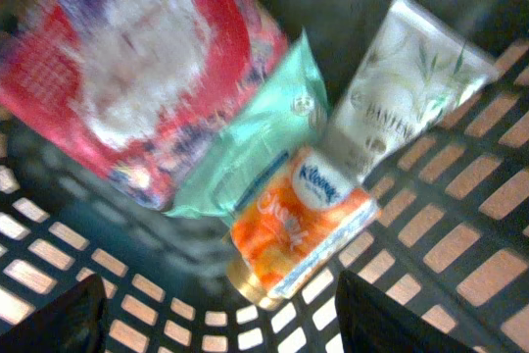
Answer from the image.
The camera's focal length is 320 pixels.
Prompt: How far should the hand move laterally to line up with the basket @ [23, 226] (millimetres)? Count right as positive.
Response: -134

Prompt: Let me know the depth of the basket @ [23, 226]. Use millimetres.
Response: 212

